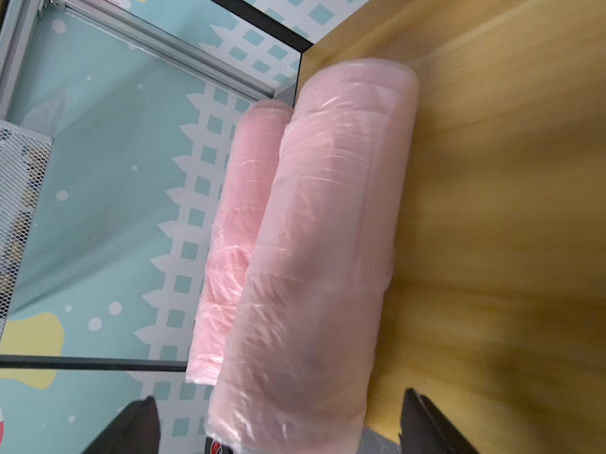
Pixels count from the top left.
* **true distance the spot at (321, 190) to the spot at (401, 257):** 1.7 in
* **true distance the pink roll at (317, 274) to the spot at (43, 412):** 23.6 in
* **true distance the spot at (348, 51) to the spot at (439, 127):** 3.4 in
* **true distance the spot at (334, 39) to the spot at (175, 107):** 20.0 in
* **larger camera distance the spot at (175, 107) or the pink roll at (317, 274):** The spot at (175, 107)
